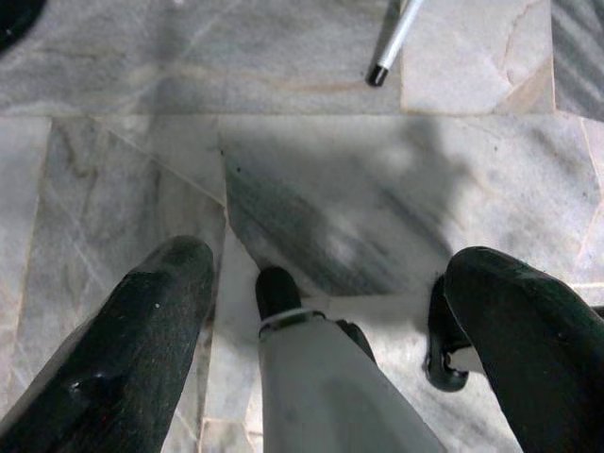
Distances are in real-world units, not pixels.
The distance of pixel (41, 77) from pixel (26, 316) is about 16.1 inches.
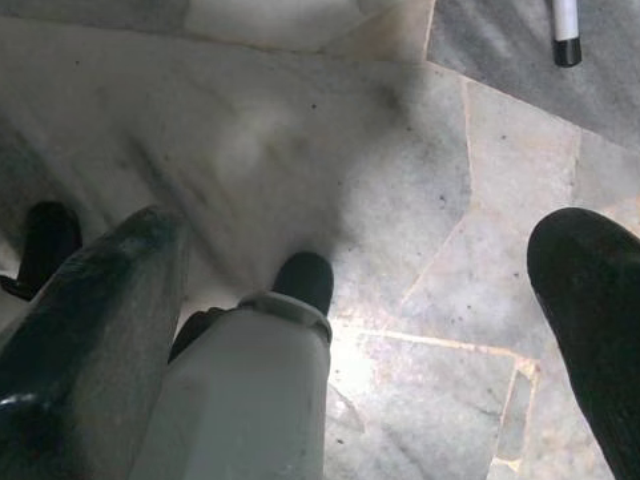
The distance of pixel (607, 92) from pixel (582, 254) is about 25.9 inches.
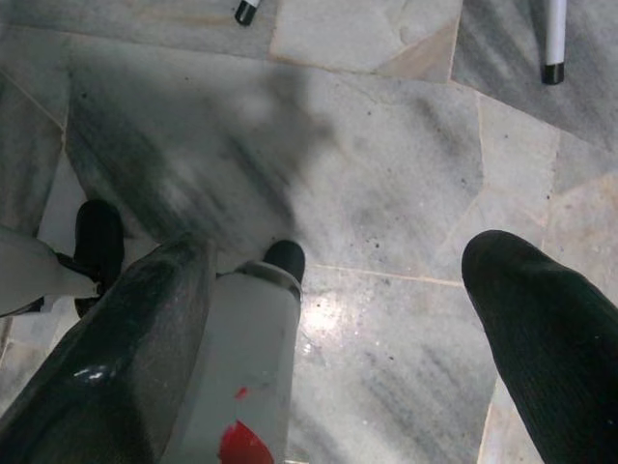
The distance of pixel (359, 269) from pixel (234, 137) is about 11.6 inches.
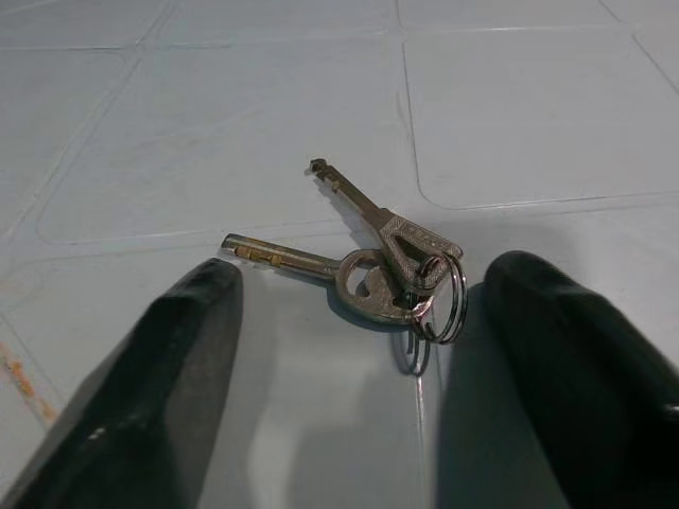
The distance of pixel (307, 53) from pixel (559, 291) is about 6.3 inches.
